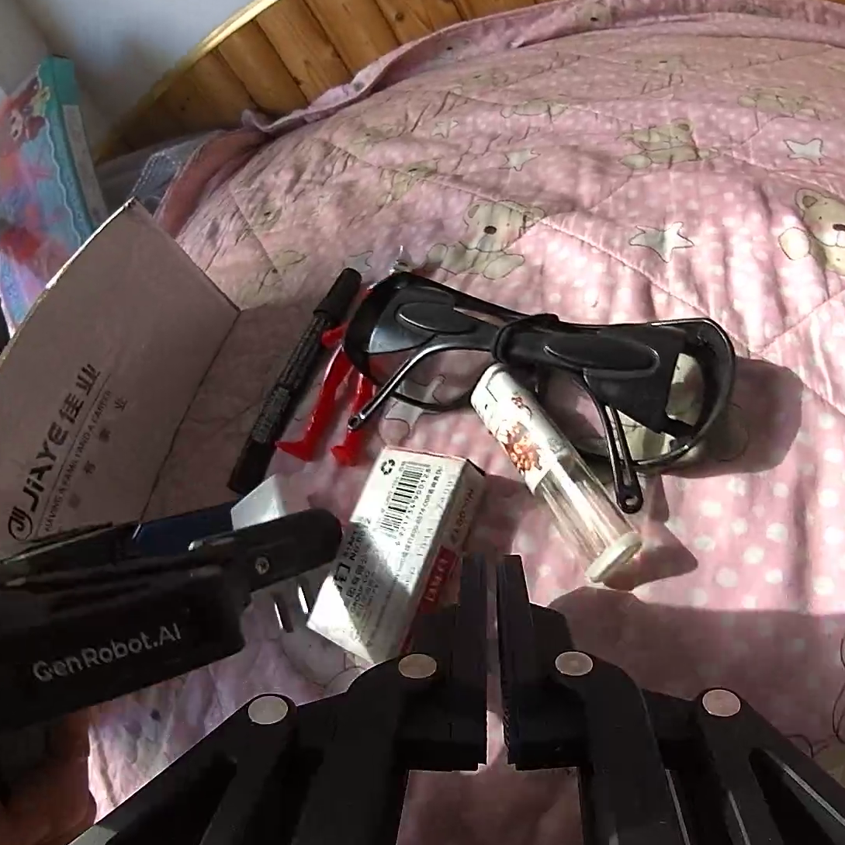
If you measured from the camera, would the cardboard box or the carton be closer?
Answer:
The carton
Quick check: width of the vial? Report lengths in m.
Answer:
0.018 meters
